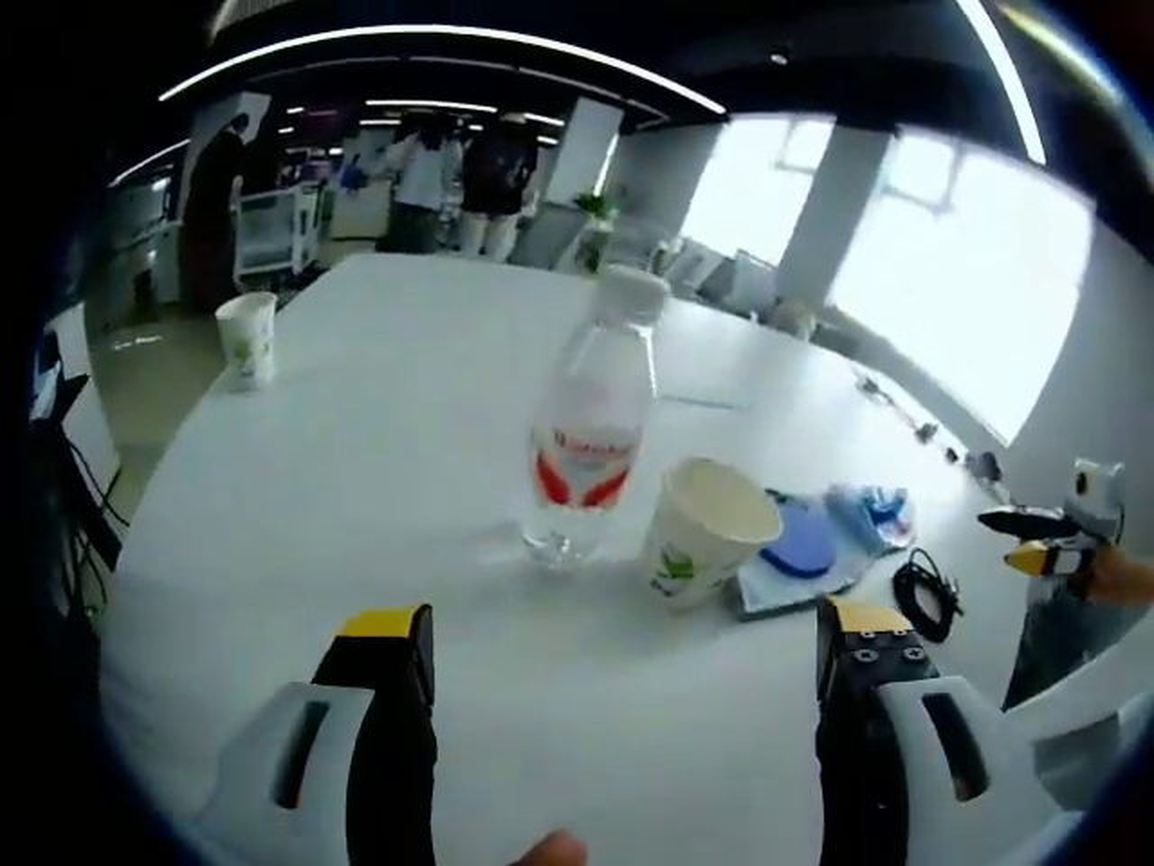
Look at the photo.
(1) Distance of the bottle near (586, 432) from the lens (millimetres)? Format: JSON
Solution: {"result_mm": 166}
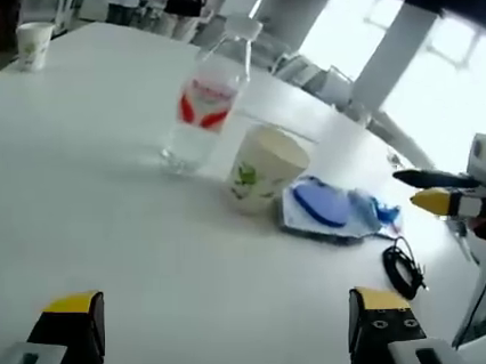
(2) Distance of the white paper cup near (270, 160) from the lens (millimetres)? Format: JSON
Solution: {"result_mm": 214}
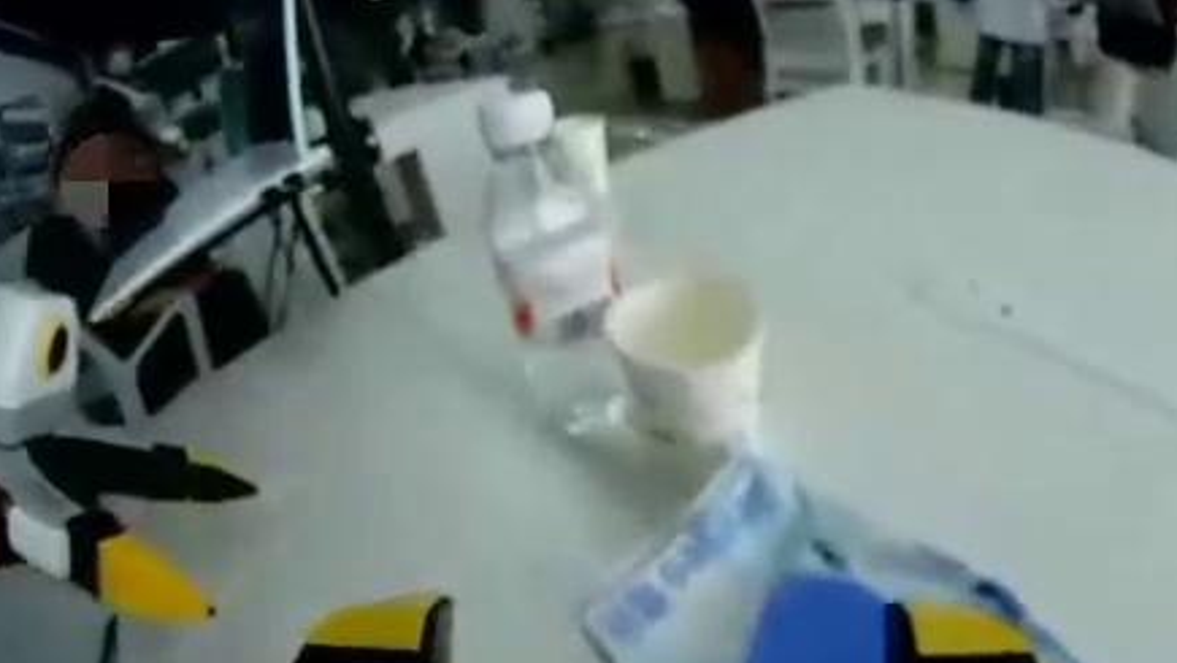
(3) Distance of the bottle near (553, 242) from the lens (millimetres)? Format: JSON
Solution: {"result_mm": 240}
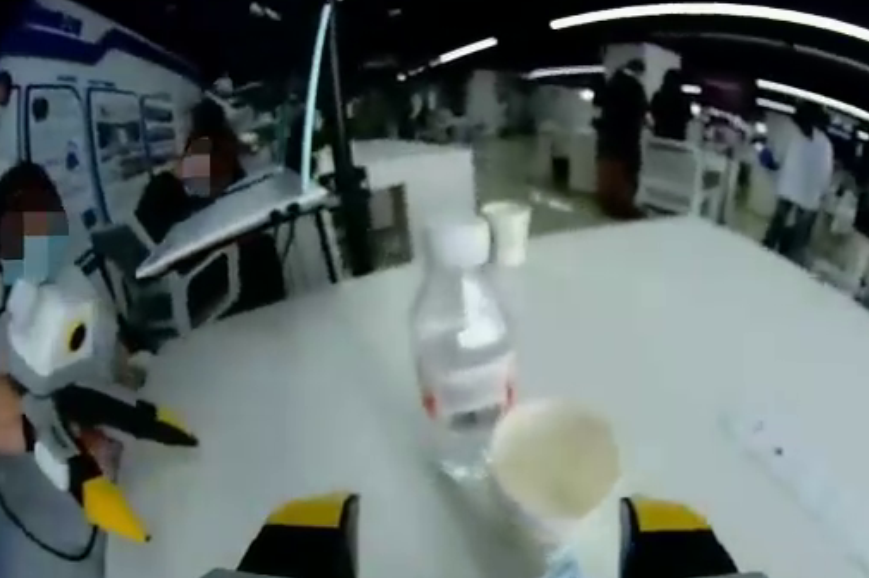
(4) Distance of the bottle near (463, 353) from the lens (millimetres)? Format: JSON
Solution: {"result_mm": 175}
